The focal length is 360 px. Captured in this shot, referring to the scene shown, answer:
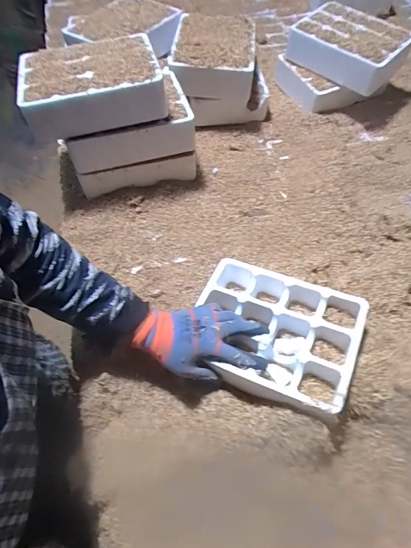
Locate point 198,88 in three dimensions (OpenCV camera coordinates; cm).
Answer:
(-1.5, -42.7, 82.2)

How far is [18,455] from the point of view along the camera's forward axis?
0.291 meters

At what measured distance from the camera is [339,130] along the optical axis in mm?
912

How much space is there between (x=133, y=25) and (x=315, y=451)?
3.241 feet

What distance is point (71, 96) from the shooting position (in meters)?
0.609

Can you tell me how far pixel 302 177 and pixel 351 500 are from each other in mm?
619

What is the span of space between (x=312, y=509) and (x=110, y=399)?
0.313 m

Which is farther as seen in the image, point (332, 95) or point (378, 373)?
point (332, 95)

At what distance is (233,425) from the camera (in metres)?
0.504

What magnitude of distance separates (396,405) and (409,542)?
0.159 meters

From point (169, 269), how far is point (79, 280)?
0.810 feet

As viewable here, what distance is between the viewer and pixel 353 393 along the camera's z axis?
490mm

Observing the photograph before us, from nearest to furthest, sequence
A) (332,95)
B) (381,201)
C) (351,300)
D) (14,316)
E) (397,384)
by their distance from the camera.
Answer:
(14,316) → (397,384) → (351,300) → (381,201) → (332,95)

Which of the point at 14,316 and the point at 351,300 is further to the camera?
the point at 351,300

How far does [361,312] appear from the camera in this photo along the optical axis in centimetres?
52.8

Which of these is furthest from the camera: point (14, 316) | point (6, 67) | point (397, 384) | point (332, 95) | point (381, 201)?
point (6, 67)

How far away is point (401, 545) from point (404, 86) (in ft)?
3.674

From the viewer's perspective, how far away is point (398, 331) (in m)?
0.569

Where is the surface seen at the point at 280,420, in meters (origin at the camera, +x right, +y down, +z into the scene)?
(0.102, 0.200, 0.486)

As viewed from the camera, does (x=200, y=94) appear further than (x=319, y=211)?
Yes

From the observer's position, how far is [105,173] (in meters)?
0.729

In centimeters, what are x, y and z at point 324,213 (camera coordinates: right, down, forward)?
(24.2, -12.3, 72.6)

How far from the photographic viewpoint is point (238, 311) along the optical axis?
1.844ft
